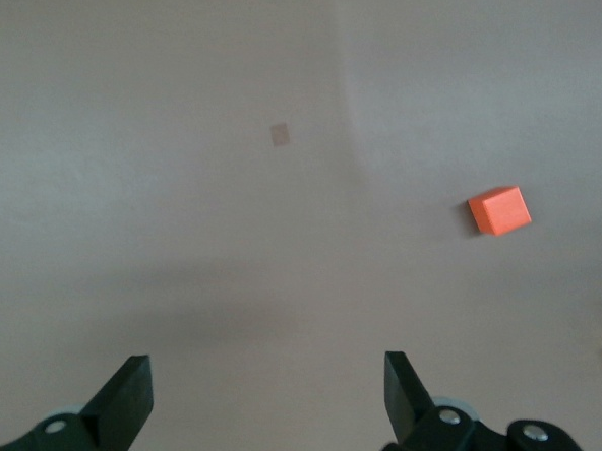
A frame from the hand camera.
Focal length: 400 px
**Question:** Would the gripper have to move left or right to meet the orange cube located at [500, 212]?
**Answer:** right

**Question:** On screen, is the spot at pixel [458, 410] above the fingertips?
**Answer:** no

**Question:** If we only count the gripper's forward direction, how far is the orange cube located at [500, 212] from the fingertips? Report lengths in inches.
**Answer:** 13.2

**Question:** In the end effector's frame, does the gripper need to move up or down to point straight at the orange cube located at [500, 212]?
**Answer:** up

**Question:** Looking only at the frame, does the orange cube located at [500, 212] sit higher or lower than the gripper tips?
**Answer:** higher

